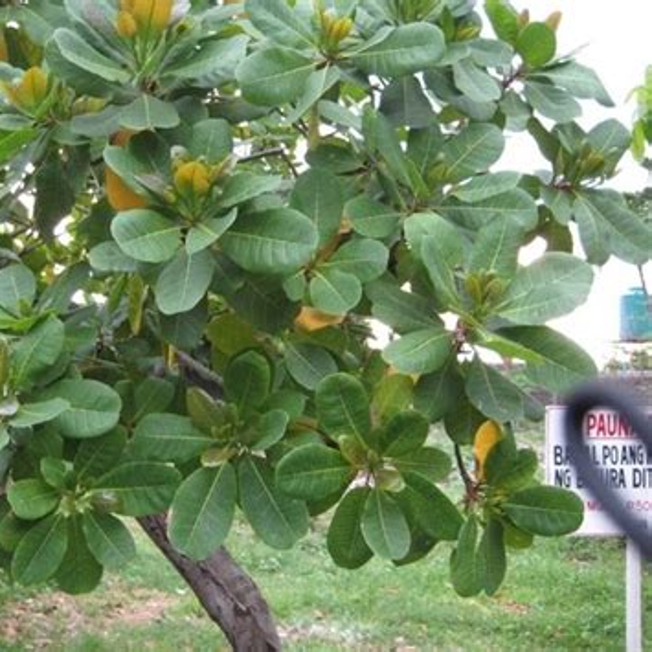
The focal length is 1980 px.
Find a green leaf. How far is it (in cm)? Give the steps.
Position in the image: (553, 357)
Edges: (505, 327), (588, 379)
Apparent size = √((588 - 505)² + (379 - 327)²) = 98 px
True size ≈ 13.4 cm
Depth = focal length · true size / apparent size = 1980 · 13.4 / 98 = 270.7 cm
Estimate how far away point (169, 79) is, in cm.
280.2
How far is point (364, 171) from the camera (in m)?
3.011
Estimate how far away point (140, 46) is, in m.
2.763
